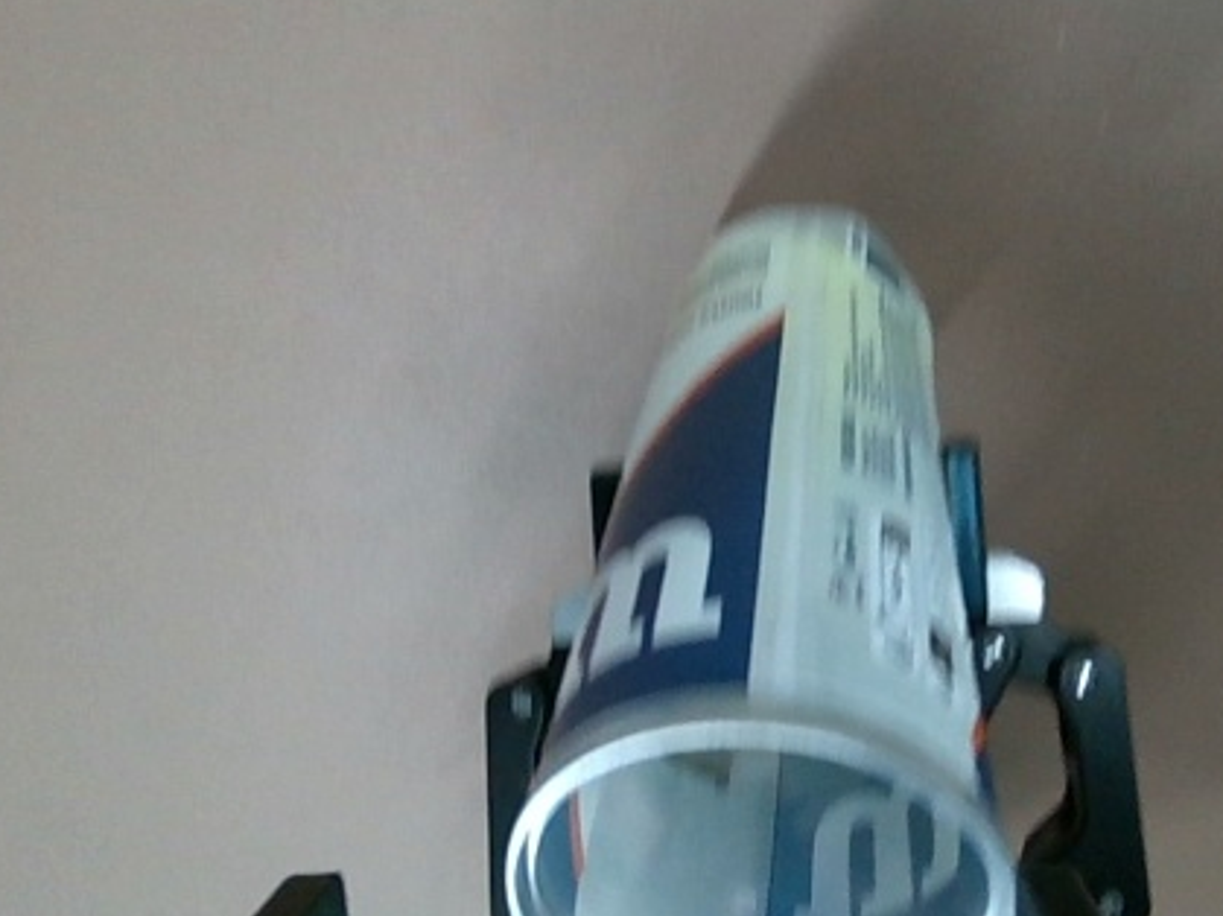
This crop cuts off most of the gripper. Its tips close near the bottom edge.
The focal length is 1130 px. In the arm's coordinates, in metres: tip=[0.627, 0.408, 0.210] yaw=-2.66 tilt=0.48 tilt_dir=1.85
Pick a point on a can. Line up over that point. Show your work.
Can: pixel (783, 651)
Spot straight below the gripper: (784, 286)
Error right in the picture ≈ 0.012 m
Error up in the picture ≈ 0.017 m (as if seen from straight overhead; perspective puts the point's pixel below the landing spot)
Picture right, in the arm's axes = (cos(yaw), sin(yaw)) = (cos(-2.66), sin(-2.66)) = (-0.886, -0.463)
Picture up, in the arm's axes = (-sin(yaw), cos(yaw)) = (0.463, -0.886)
Move = error right × picture right + error up × picture up = 0.012 × (-0.886, -0.463) + 0.017 × (0.463, -0.886) = (-0.003, -0.021) m
Target = tip + move = (0.627, 0.408) + (-0.003, -0.021) = (0.624, 0.387) m
Length of the move = √((-0.003)² + (-0.021)²) = 0.021 m
Lined up before the move (within 0.02 m)? 0.021 ≥ 0.02, so no
